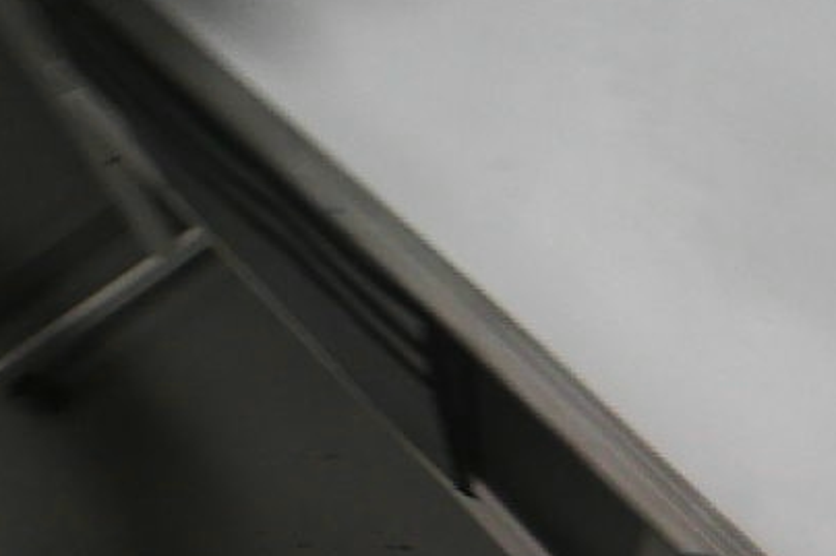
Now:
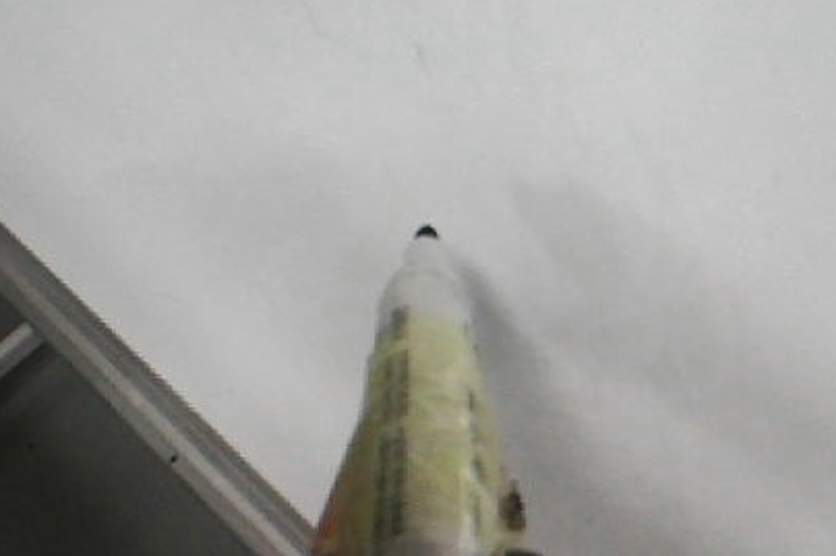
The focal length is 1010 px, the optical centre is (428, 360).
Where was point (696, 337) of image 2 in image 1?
[728, 41]
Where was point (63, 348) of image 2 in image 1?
[248, 123]
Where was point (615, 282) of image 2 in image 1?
[676, 8]
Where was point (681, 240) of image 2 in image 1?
out of view
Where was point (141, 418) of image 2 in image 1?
[305, 170]
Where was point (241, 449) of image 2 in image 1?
[380, 190]
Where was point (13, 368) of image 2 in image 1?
[116, 311]
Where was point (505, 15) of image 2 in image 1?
out of view
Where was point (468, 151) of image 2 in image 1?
out of view
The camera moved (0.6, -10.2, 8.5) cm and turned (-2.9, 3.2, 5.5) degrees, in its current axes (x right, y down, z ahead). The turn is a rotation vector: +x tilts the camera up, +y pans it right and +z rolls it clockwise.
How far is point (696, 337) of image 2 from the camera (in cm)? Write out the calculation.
Match in image 1: (728, 41)
Lens distortion: small
With the camera's turn undone = (728, 41) rotated by (2.9, -3.2, -5.5) degrees = (638, -36)
Shift in y = -36 - 337 = -373 px
Pixels from centre = -36 - 360 = -396 px
Depth = (focal length · move down - pixels from centre · move ahead) / shift = (1010 · (-10.2) - (-396) · 8.5) / (-373) = (-10302 - (-3366)) / (-373) = -6936 / (-373) = 18.6 cm
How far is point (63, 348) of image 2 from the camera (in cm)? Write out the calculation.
Match in image 1: (248, 123)
Lens distortion: small
With the camera's turn undone = (248, 123) rotated by (2.9, -3.2, -5.5) degrees = (161, 87)
Shift in y = 87 - 348 = -261 px
Pixels from centre = 87 - 360 = -273 px
Depth = (focal length · move down - pixels from centre · move ahead) / shift = (1010 · (-10.2) - (-273) · 8.5) / (-261) = (-10302 - (-2320.5)) / (-261) = -7981.5 / (-261) = 30.6 cm
